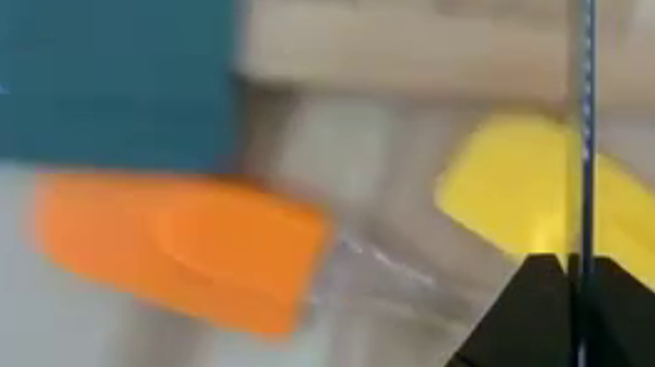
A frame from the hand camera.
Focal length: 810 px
(1) From this vantage point, how far off is the spot at (125, 80) in inches?
Solution: 6.7 in
(2) What's the distance from my viewpoint to the spot at (499, 179) in inches?
Solution: 6.9 in
(3) How far away does the spot at (281, 264) sit from the point where this was shot in inches?
Solution: 7.2 in
(4) Could you estimate how far the spot at (28, 293) is from the camera in inches?
Solution: 7.5 in
(5) Tell me how far into the scene the spot at (68, 333) sits, measured from the camera. (Unit: inches)
Solution: 7.6 in
(6) In this image, is the spot at (189, 207) over 3 in away from the camera? (Y/N)
Solution: Y
